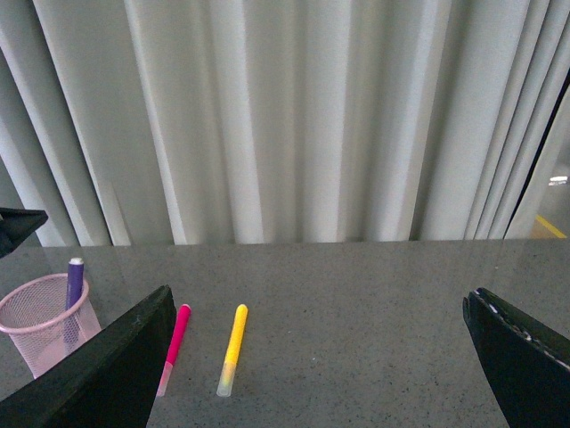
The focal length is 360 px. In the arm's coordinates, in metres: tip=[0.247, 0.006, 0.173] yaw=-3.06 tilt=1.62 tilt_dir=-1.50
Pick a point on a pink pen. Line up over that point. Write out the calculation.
Pink pen: at (184, 311)
Where the gripper would land: below the picture
Error right in the picture ~ -0.157 m
Error up in the picture ~ 0.305 m
Picture right, in the arm's axes = (cos(yaw), sin(yaw)) = (cos(-3.06), sin(-3.06)) = (-0.997, -0.082)
Picture up, in the arm's axes = (-sin(yaw), cos(yaw)) = (0.082, -0.997)
Move = error right * picture right + error up * picture up = -0.157 * (-0.997, -0.082) + 0.305 * (0.082, -0.997) = (0.182, -0.291) m
Target = tip + move = (0.247, 0.006) + (0.182, -0.291) = (0.429, -0.285) m
Length of the move = sqrt(0.182**2 + (-0.291)**2) = 0.343 m
Lined up to begin with (within 0.02 m)? 0.343 >= 0.02, so no
